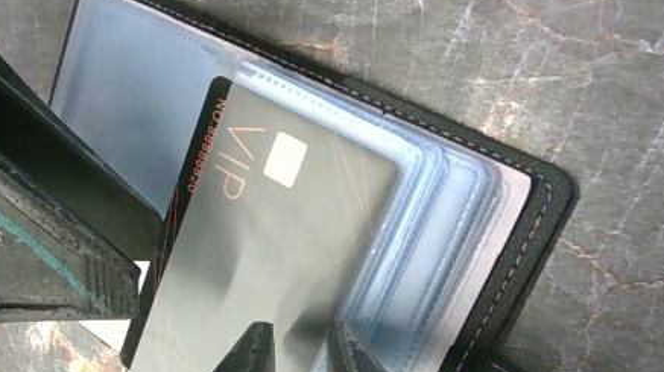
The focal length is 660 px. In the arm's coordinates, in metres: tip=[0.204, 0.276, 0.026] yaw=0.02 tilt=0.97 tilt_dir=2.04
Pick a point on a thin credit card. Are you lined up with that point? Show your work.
Thin credit card: pixel (280, 198)
Where the gripper would land, going straight down: (316, 332)
Offset right in the picture: about -0.008 m
Offset up in the picture: about 0.032 m
Picture right, in the arm's axes = (cos(yaw), sin(yaw)) = (cos(0.02), sin(0.02)) = (1.000, 0.020)
Picture up, in the arm's axes = (-sin(yaw), cos(yaw)) = (-0.020, 1.000)
Move = offset right * picture right + offset up * picture up = -0.008 * (1.000, 0.020) + 0.032 * (-0.020, 1.000) = (-0.009, 0.032) m
Target = tip + move = (0.204, 0.276) + (-0.009, 0.032) = (0.195, 0.308) m
Distance to move = sqrt((-0.009)^2 + 0.032^2) = 0.033 m
Lined up (within 0.02 m)? 0.033 >= 0.02, so no
